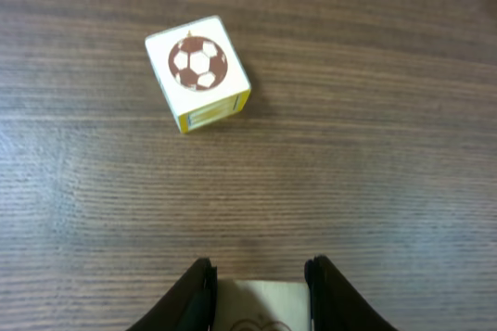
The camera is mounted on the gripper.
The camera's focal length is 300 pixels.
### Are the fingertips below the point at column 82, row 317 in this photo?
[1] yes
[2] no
2

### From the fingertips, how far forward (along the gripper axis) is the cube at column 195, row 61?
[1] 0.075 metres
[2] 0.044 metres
2

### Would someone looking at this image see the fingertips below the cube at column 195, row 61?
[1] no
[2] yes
2

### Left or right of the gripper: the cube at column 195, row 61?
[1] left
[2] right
1

